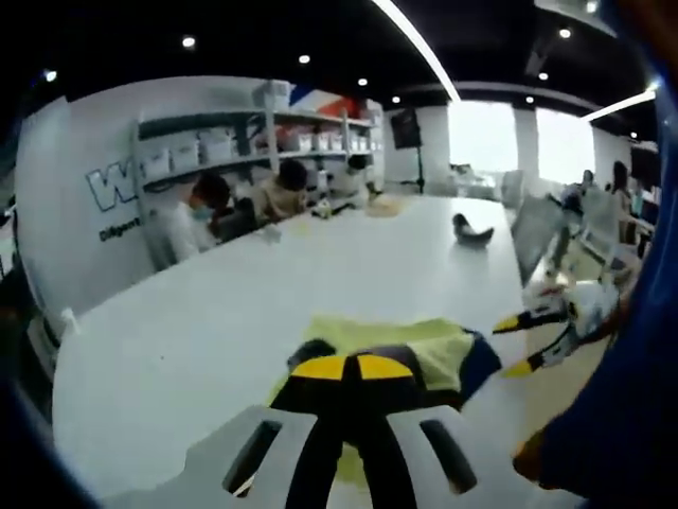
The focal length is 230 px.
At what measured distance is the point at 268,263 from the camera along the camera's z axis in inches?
29.46

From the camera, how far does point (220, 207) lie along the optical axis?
3.968 feet

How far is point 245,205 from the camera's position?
224.0 cm

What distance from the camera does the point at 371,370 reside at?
0.089 metres

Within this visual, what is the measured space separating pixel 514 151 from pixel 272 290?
5.562 meters

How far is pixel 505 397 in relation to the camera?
0.706 ft

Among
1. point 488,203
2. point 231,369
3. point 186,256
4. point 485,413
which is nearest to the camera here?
point 485,413

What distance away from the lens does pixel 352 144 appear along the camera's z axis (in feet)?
12.036

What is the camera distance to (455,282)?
0.526 m

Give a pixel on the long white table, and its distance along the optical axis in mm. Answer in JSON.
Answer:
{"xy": [212, 318], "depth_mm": 466}

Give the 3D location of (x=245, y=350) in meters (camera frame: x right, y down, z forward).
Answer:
(-0.189, 0.182, 0.371)

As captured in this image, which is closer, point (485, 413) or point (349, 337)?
point (485, 413)

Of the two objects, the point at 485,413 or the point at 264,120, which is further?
the point at 264,120

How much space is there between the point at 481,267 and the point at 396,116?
1875 mm

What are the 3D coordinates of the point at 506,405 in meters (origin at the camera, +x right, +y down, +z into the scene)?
(0.232, 0.215, 0.201)

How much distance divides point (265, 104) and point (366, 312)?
8.915 ft

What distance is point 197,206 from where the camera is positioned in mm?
1120

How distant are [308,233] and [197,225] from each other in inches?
30.76
